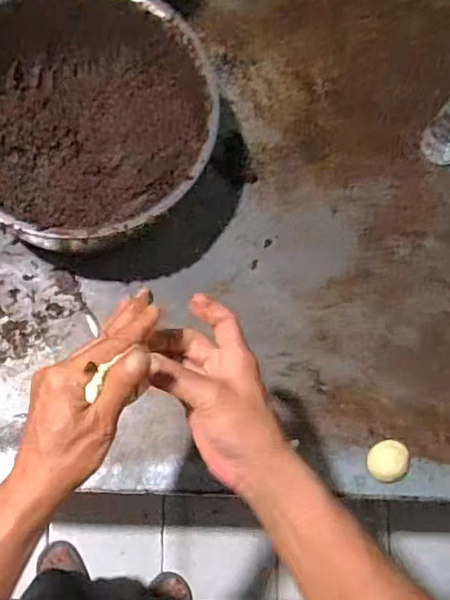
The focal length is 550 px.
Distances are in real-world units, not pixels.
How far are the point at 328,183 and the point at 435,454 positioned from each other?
1.351ft

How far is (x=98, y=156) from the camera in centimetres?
77.9

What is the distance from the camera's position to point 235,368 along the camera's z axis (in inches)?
16.69

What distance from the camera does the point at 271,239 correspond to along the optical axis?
840 millimetres

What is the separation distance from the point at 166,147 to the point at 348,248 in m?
0.296

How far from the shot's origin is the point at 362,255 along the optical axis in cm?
87.2

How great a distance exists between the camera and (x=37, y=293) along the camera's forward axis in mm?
752

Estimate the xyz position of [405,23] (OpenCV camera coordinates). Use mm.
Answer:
(266, -400, 1047)

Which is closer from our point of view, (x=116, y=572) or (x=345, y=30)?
(x=345, y=30)

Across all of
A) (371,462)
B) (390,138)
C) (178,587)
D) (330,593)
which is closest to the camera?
(330,593)

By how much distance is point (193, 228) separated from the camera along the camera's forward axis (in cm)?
82.9

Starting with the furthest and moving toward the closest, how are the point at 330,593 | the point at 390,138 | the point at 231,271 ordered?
the point at 390,138 > the point at 231,271 > the point at 330,593

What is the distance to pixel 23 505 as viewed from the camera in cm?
33.5

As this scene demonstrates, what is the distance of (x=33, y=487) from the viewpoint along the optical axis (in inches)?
13.42

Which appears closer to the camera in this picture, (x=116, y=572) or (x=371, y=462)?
(x=371, y=462)

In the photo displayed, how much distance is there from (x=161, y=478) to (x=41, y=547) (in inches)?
31.15

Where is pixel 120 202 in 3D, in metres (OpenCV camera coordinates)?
(-0.138, -0.114, 0.748)

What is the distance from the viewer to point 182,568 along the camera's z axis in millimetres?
1333

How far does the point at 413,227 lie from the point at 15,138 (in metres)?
0.576

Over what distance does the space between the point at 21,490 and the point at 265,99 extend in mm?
749

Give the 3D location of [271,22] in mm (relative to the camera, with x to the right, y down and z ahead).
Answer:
(60, -404, 1018)

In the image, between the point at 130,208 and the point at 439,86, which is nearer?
the point at 130,208

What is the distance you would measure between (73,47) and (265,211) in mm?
348
